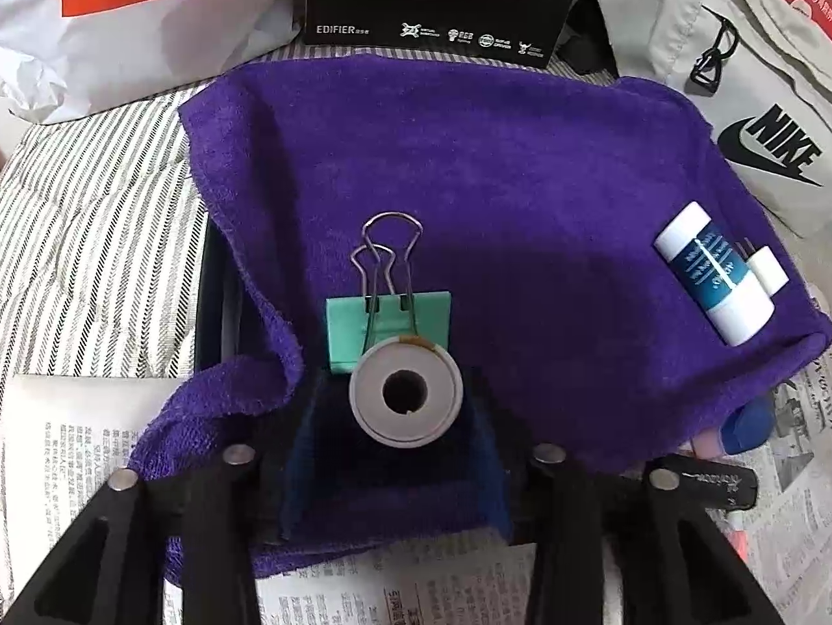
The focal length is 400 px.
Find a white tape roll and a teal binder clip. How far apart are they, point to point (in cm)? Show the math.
White tape roll: at (407, 387), depth: about 10.7 cm
Teal binder clip: at (367, 319), depth: about 12.5 cm
Difference across the image: about 2.1 cm
Depth difference = 12.5 - 10.7 = 1.8 cm
Total distance = sqrt(difference across the image^2 + depth difference^2) = sqrt(2.1^2 + 1.8^2) = 2.8 cm
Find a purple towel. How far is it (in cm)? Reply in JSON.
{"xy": [545, 187], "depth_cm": 19.9}
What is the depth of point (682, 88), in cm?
23.2
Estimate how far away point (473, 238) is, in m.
0.17
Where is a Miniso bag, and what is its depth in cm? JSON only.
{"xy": [158, 2], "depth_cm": 14.8}
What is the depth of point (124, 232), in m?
0.16
